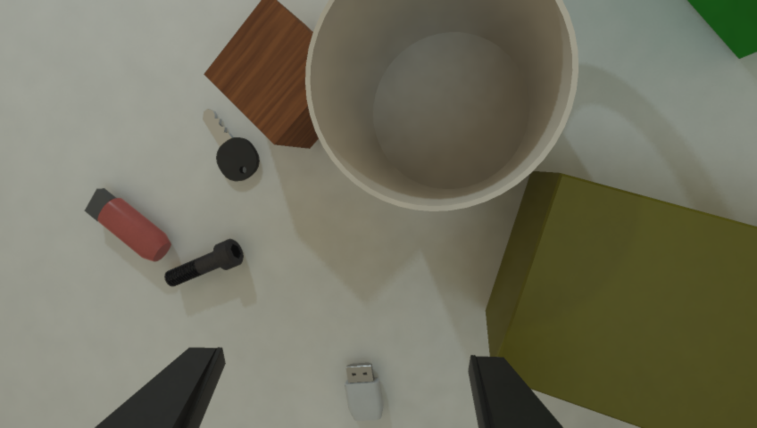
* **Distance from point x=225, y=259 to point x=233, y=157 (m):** 0.055
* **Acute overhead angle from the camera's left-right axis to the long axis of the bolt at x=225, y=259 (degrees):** 23
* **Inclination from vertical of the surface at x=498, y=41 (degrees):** 2
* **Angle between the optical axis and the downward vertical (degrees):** 13
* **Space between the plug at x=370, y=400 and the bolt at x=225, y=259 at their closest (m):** 0.080
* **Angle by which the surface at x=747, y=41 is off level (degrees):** 90
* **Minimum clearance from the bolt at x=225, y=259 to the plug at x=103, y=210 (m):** 0.009
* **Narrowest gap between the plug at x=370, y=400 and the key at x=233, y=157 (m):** 0.116
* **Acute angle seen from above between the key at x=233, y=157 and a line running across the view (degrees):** 57
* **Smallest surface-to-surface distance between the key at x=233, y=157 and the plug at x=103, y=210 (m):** 0.050
